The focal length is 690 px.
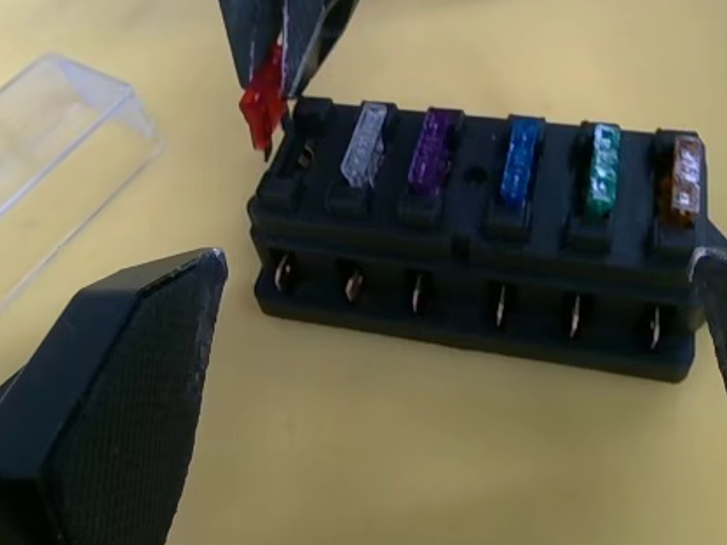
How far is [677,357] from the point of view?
13.9 cm

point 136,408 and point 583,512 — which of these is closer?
point 136,408

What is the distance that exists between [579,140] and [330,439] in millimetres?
84

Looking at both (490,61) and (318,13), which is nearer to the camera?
(318,13)

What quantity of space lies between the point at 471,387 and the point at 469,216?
0.126 ft

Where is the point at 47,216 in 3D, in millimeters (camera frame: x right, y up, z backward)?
(-86, 15, -189)

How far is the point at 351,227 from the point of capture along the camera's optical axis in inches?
5.64

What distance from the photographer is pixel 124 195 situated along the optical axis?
190 millimetres

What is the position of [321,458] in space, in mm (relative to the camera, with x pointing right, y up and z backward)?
(-9, -38, -145)

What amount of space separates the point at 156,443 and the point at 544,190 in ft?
0.313

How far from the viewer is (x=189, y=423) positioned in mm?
89

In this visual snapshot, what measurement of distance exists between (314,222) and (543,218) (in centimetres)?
4.7

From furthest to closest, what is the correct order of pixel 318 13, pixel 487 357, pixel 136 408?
pixel 487 357 → pixel 318 13 → pixel 136 408

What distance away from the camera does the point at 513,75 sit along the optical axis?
0.199 metres

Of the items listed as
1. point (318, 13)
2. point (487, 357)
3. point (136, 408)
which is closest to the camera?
point (136, 408)

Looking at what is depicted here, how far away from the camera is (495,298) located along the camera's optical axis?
0.489 ft

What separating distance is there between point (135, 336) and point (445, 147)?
0.091 m

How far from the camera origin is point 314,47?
0.126 meters

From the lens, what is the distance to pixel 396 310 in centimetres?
15.5

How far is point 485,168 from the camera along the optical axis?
145mm

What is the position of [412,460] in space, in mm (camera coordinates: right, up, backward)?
(10, -38, -143)

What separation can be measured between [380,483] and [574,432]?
41 millimetres

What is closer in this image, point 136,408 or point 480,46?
point 136,408
